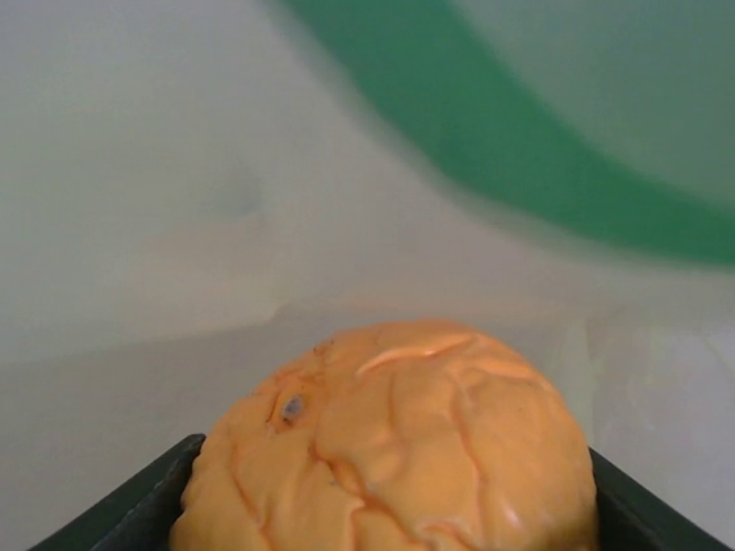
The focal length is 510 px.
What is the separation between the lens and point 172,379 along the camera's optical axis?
177 mm

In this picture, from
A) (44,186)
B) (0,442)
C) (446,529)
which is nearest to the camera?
(446,529)

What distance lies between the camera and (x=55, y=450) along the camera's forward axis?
0.522ft

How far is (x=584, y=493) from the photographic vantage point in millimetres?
75

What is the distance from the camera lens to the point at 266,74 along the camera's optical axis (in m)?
0.247

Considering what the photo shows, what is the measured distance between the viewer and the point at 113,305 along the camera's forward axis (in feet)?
0.600

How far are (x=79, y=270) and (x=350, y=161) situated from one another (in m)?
0.121

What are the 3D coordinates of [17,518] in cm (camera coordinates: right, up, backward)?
(-10.3, -7.2, -14.9)

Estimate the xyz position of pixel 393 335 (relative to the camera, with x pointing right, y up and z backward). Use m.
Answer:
(0.005, -0.010, -0.088)

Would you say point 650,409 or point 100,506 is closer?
point 100,506

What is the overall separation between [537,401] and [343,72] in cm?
22.1

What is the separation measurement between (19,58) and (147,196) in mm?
87

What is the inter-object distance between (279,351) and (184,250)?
2.14 inches

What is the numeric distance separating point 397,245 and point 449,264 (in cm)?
2.4

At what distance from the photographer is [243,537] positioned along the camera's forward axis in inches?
2.60

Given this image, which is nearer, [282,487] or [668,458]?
[282,487]

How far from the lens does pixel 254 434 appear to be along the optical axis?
77 millimetres

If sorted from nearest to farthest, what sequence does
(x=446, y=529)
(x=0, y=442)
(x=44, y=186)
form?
1. (x=446, y=529)
2. (x=0, y=442)
3. (x=44, y=186)

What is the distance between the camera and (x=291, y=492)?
68 millimetres

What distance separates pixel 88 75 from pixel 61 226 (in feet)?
0.250

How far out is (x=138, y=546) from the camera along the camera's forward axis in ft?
0.230

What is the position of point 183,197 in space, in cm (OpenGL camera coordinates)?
(-7.5, 3.1, -20.8)

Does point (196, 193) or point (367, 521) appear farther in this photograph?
point (196, 193)
